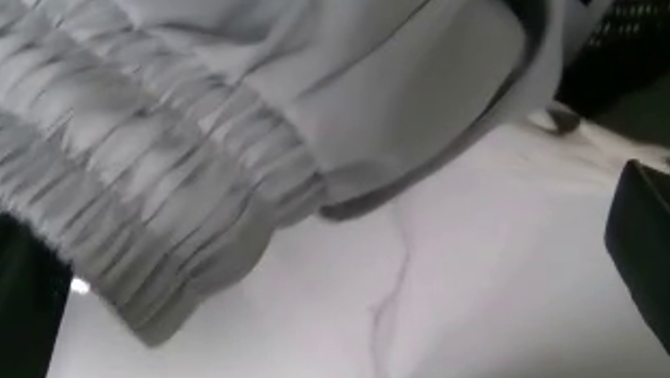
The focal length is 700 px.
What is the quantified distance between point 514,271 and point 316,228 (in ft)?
0.682

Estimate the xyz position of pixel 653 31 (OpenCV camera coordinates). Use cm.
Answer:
(25.4, -12.6, 56.9)

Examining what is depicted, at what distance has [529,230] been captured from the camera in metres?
0.697

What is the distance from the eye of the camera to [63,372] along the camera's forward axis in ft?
2.014

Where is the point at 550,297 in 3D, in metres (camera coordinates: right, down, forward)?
(0.217, 0.110, 0.716)

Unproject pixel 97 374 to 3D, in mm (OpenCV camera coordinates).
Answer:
(-219, 170, 621)

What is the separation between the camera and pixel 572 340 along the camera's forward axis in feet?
2.399

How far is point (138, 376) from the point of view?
0.629m

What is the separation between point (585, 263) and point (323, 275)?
0.898ft

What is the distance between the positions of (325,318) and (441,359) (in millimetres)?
129

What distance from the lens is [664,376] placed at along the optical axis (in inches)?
30.25

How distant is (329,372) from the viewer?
67.0 centimetres

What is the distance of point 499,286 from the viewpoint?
0.699 metres

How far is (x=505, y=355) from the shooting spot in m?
0.715

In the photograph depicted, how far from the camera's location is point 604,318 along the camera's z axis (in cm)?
73.6
